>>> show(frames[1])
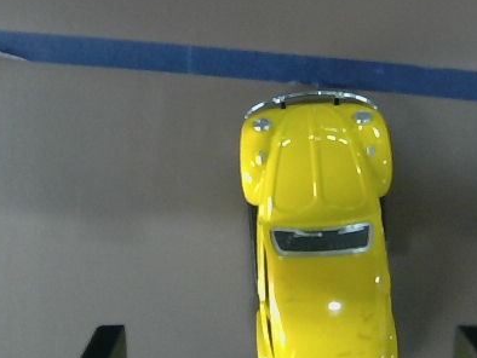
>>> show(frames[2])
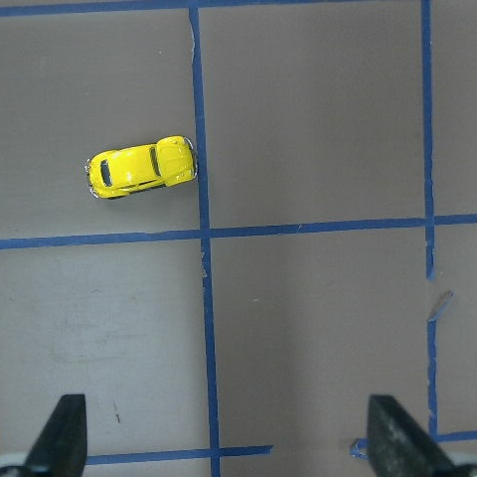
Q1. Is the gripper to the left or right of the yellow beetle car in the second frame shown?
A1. right

